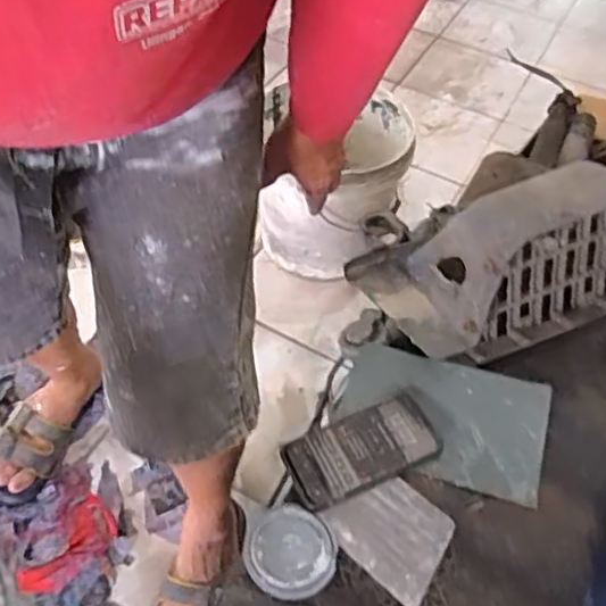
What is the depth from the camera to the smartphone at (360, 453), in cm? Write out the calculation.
Edge pixels: (292, 484), (428, 422)
Actual size across the line of sight ≈ 16.6 cm
Apparent size = √((428 − 292)² + (484 − 422)²) = 149 px
Focal length ≈ 710 px
Depth = focal length × actual size / apparent size = 710 × 16.6 / 149 = 79.1 cm
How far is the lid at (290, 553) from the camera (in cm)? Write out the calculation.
Edge pixels: (286, 504), (286, 602)
Actual size across the line of sight ≈ 9.8 cm
Apparent size = 602 − 504 = 98 px
Depth = focal length × actual size / apparent size = 710 × 9.8 / 98 = 71.0 cm
